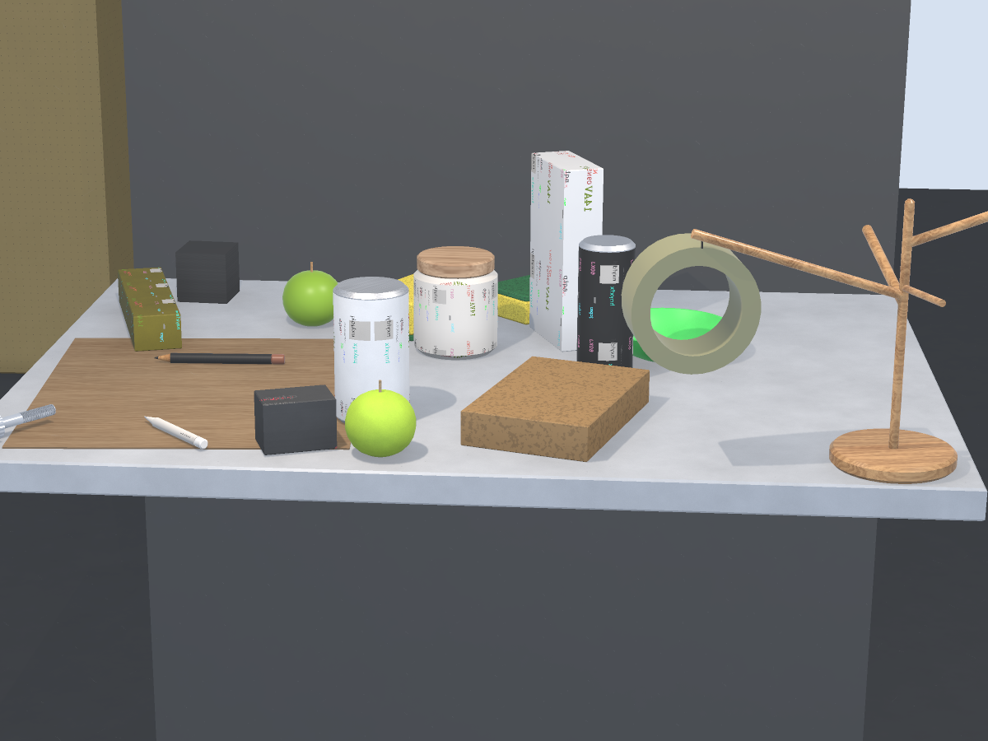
* **viewer distance to the box at x=149, y=309:** 2.0 m.
* **the can at x=370, y=338 distance from lens:** 1.8 m.
* **direct distance the box at x=149, y=309–the can at x=370, y=338:** 0.4 m.
